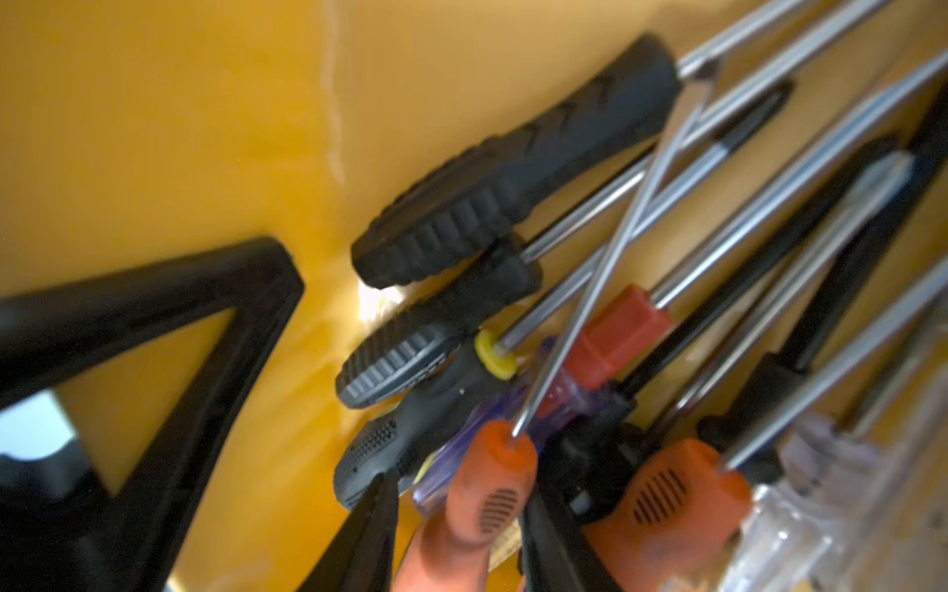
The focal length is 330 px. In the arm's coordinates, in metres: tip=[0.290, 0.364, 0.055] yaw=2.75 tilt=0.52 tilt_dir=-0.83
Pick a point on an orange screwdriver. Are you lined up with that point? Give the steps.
Orange screwdriver: at (487, 492)
Spot straight below the gripper: (463, 489)
Offset right in the picture: about 0.011 m
Offset up in the picture: about 0.012 m
Picture right, in the arm's axes = (cos(yaw), sin(yaw)) = (cos(2.75), sin(2.75)) = (-0.924, 0.382)
Picture up, in the arm's axes = (-sin(yaw), cos(yaw)) = (-0.382, -0.924)
Move = offset right * picture right + offset up * picture up = 0.011 * (-0.924, 0.382) + 0.012 * (-0.382, -0.924) = (-0.015, -0.007) m
Target = tip + move = (0.290, 0.364) + (-0.015, -0.007) = (0.275, 0.357) m
Length of the move = sqrt((-0.015)^2 + (-0.007)^2) = 0.017 m
Lined up (within 0.02 m)? 0.017 < 0.02, so yes
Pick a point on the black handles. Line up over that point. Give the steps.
Black handles: at (512, 169)
Spot straight below the gripper: (463, 489)
Offset right in the picture: about 0.012 m
Offset up in the picture: about 0.079 m
Picture right, in the arm's axes = (cos(yaw), sin(yaw)) = (cos(2.75), sin(2.75)) = (-0.924, 0.382)
Picture up, in the arm's axes = (-sin(yaw), cos(yaw)) = (-0.382, -0.924)
Move = offset right * picture right + offset up * picture up = 0.012 * (-0.924, 0.382) + 0.079 * (-0.382, -0.924) = (-0.041, -0.068) m
Target = tip + move = (0.290, 0.364) + (-0.041, -0.068) = (0.249, 0.296) m
Length of the move = sqrt((-0.041)^2 + (-0.068)^2) = 0.079 m
Lined up already (within 0.02 m)? 0.079 >= 0.02, so no
